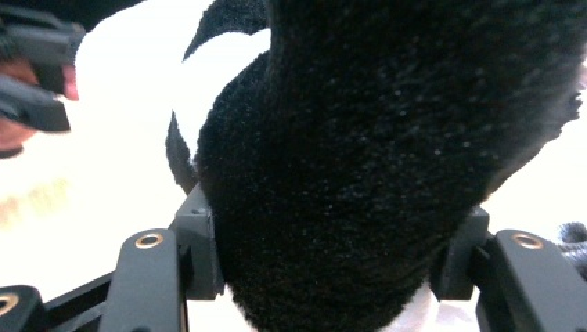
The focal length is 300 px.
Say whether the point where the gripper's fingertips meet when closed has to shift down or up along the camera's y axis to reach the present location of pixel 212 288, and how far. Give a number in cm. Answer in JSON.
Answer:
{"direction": "down", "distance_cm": 2.4}

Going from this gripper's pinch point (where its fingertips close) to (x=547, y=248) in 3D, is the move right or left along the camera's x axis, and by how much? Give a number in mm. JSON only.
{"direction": "right", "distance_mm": 47}

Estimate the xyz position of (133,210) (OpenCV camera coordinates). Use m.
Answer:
(-0.146, 0.042, 0.274)

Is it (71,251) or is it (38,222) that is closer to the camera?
(71,251)

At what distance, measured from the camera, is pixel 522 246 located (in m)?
0.07

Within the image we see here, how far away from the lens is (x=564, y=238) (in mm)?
189

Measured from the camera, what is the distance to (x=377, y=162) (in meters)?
0.07

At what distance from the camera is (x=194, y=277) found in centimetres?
7.4

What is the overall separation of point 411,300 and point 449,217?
2.7 centimetres

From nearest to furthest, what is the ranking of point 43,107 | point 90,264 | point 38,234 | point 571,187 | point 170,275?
point 170,275 → point 43,107 → point 571,187 → point 90,264 → point 38,234

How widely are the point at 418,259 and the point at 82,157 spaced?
38.9 centimetres

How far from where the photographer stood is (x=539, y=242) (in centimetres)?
6.7

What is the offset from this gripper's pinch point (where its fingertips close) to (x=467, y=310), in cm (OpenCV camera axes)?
(9.3, 7.9, 6.3)

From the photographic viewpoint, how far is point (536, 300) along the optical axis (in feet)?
0.17

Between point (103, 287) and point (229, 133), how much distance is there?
0.139 feet

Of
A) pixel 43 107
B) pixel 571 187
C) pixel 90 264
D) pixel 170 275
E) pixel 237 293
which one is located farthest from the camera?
pixel 90 264

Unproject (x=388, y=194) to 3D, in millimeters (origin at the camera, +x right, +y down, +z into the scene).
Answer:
(21, 6, 66)

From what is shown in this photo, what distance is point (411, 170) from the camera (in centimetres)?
6.4

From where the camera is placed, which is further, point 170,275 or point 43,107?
point 43,107

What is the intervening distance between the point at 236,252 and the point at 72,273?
0.25 m

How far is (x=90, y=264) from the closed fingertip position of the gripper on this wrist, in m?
0.23

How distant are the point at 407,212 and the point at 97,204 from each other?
31.1cm

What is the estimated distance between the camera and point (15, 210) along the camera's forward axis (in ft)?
1.01

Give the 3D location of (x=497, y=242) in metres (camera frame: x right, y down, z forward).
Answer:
(0.046, 0.017, 0.068)

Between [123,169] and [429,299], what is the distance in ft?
1.04

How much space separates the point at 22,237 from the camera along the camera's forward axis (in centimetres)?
28.2

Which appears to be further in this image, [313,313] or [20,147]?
[20,147]
